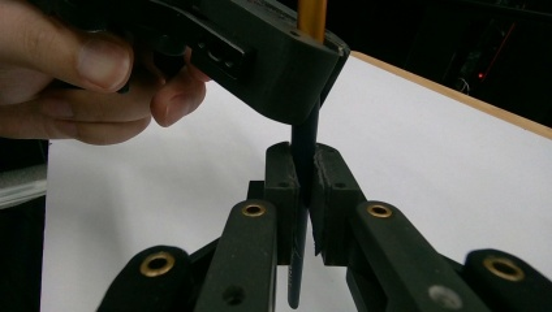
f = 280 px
What's the distance from my viewpoint to the point at x=24, y=73?
[A] 12.0cm [B] 24.5cm
-> [A]
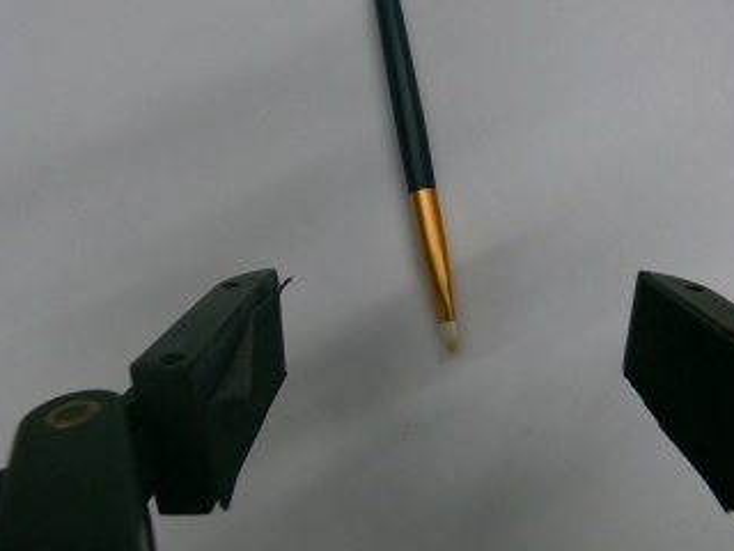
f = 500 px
What's the distance from my viewpoint to the point at x=347, y=506?
[A] 27.7cm [B] 13.4cm
-> [B]
